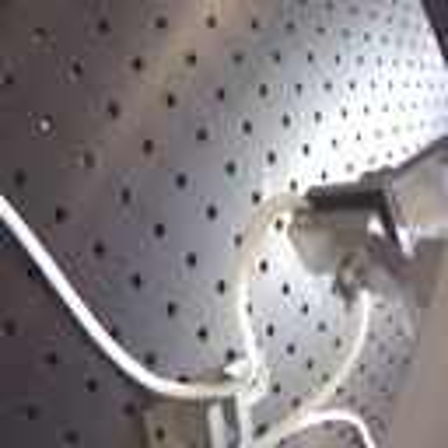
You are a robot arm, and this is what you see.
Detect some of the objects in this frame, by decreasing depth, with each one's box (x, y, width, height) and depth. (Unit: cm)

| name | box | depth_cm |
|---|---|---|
| white cable | [298, 410, 80, 38] | 31.1 |
| gray metal bracket | [144, 350, 126, 98] | 20.3 |

